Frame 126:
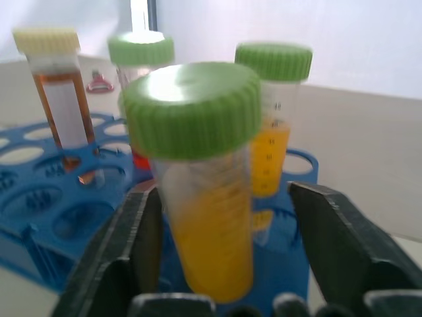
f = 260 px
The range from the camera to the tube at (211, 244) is three inches.
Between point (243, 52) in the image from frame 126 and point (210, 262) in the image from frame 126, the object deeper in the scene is point (243, 52) in the image from frame 126.
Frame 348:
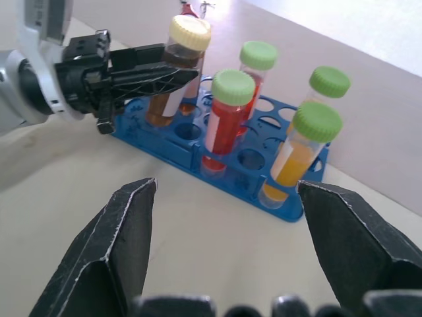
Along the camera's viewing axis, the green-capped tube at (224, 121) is nine inches out.
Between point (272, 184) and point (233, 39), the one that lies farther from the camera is point (233, 39).
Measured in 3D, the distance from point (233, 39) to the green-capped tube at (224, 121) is fifteen inches.
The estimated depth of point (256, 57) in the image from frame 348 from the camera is nine inches.
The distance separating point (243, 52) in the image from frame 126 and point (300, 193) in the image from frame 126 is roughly three inches.
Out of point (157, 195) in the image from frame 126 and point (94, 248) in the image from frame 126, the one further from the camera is point (157, 195) in the image from frame 126.
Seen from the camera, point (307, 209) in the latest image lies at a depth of four inches.
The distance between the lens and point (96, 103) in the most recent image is nine inches.
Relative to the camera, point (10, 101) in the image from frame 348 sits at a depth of eight inches.
